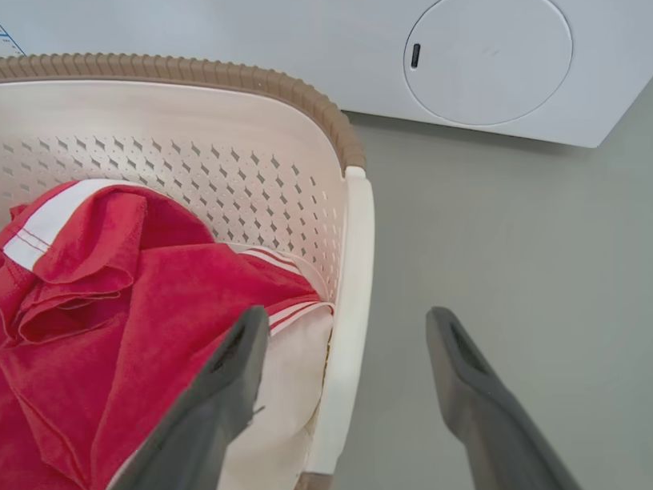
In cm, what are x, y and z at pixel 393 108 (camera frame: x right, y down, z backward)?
(5.6, -11.4, -33.1)

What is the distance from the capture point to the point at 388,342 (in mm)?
264

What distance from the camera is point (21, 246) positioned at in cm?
22.5

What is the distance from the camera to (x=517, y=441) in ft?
0.214

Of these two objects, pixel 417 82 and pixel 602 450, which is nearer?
pixel 602 450

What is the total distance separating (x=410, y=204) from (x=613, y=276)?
0.500 feet

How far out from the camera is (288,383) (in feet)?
0.703

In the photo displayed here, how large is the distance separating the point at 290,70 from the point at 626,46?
0.234 meters

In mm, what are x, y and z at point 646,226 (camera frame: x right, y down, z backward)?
(240, -14, -284)

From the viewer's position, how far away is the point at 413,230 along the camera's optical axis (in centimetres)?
29.9

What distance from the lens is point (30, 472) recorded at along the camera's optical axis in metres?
0.187

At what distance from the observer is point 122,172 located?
0.255m

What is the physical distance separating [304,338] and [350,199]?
11.0cm

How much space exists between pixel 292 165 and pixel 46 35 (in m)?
0.277

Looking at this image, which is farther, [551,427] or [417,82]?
[417,82]

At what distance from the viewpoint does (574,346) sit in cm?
25.3

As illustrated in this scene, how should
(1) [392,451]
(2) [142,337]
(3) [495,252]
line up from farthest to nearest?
(3) [495,252] > (1) [392,451] > (2) [142,337]

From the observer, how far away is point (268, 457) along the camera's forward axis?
194 millimetres

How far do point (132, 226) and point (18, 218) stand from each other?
0.273 feet

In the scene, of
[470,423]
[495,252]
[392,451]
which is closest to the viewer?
[470,423]

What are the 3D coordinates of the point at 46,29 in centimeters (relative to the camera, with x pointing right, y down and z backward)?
(-22.9, -17.7, -32.4)
